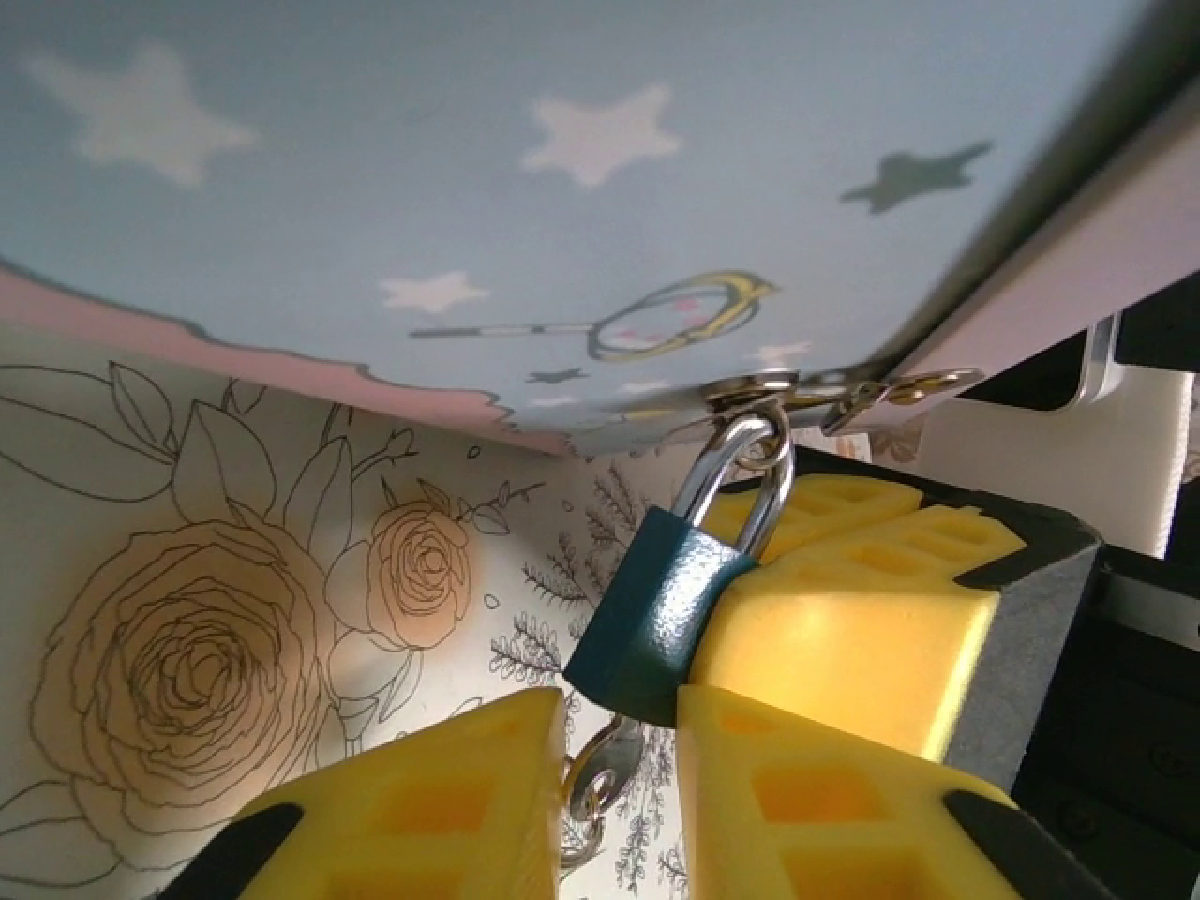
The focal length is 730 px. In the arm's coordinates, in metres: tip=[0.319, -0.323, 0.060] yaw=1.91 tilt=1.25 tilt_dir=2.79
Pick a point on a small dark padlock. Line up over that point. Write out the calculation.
Small dark padlock: at (657, 610)
Where the gripper would land: (368, 723)
Gap right in the image ≈ -0.005 m, ignoring height (the point only appears right of the landing spot because of the viewpoint)
Gap up in the image ≈ 0.012 m
Image right, in the arm's axes = (cos(yaw), sin(yaw)) = (cos(1.91), sin(1.91)) = (-0.333, 0.943)
Image up, in the arm's axes = (-sin(yaw), cos(yaw)) = (-0.943, -0.333)
Move = gap right · image right + gap up · image up = -0.005 · (-0.333, 0.943) + 0.012 · (-0.943, -0.333) = (-0.010, -0.009) m
New position = tip + move = (0.319, -0.323) + (-0.010, -0.009) = (0.309, -0.332) m
Length of the move = √((-0.010)² + (-0.009)²) = 0.013 m
Lined up before the move (within 0.02 m)? 0.013 < 0.02, so yes
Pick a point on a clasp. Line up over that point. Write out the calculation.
Clasp: at (754, 394)
Where the gripper would land: (368, 723)
Gap right in the image ≈ 0.004 m
Gap up in the image ≈ 0.043 m
Image right, in the arm's axes = (cos(yaw), sin(yaw)) = (cos(1.91), sin(1.91)) = (-0.333, 0.943)
Image up, in the arm's axes = (-sin(yaw), cos(yaw)) = (-0.943, -0.333)
Move = gap right · image right + gap up · image up = 0.004 · (-0.333, 0.943) + 0.043 · (-0.943, -0.333) = (-0.042, -0.011) m
New position = tip + move = (0.319, -0.323) + (-0.042, -0.011) = (0.277, -0.334) m
Length of the move = √((-0.042)² + (-0.011)²) = 0.043 m
Lined up before the move (within 0.02 m)? 0.043 ≥ 0.02, so no
